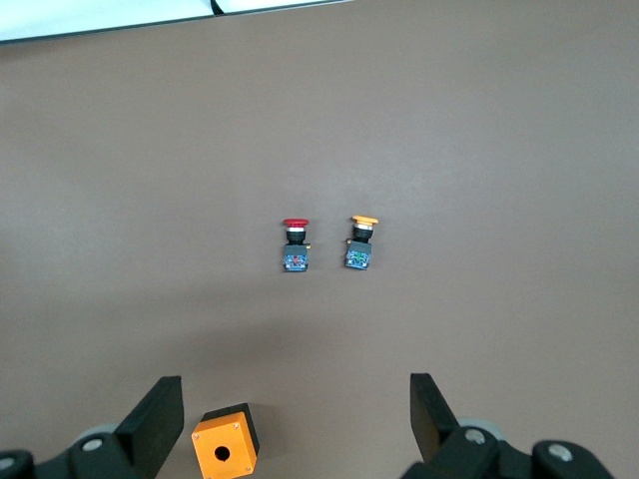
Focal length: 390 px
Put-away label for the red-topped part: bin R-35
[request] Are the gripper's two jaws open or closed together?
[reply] Open
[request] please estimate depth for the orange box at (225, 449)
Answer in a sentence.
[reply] The camera depth at the orange box at (225, 449) is 21.7 inches.
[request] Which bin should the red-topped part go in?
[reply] Bin R-35
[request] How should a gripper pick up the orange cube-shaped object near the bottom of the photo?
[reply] Grip it gently by two opposite sides, keeping clear of the hole in its face.
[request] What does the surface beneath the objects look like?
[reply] Plain, smooth and greyish-brown
